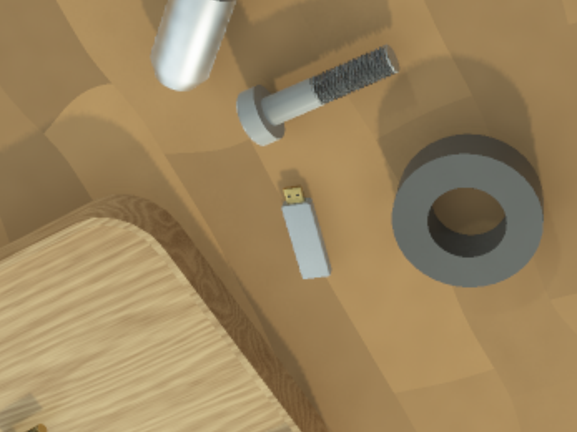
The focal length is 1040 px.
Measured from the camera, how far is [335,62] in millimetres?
412

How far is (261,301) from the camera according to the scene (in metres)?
0.474

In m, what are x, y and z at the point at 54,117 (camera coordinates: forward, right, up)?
(0.452, -0.097, 0.041)

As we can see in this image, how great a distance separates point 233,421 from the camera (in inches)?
20.00

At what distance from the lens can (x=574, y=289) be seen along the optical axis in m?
0.436

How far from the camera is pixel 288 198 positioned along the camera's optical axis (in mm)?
441

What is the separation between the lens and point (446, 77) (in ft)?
1.326

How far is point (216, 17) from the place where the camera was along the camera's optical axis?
39.3 cm

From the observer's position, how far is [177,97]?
0.434 meters
